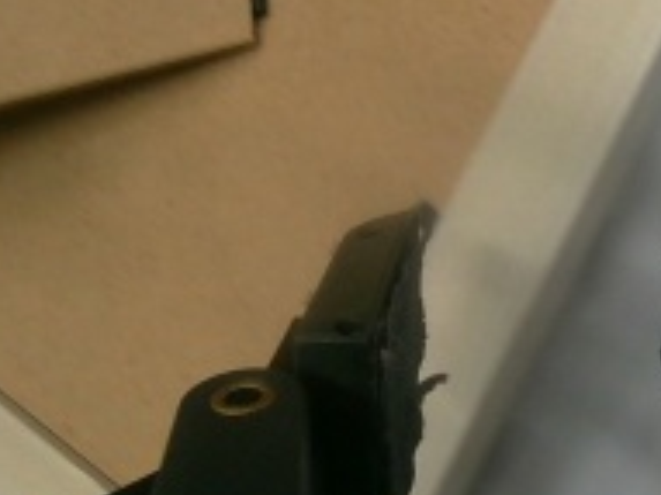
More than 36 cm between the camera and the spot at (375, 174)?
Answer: No
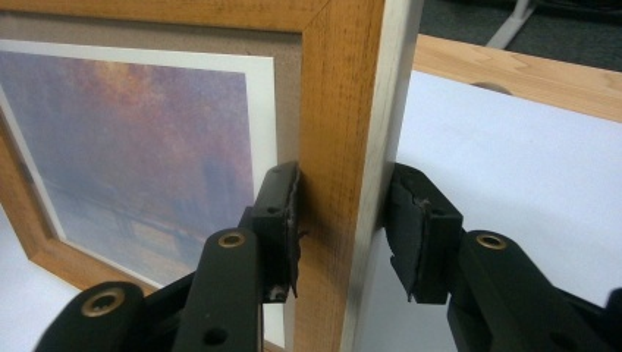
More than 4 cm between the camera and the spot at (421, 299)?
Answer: Yes
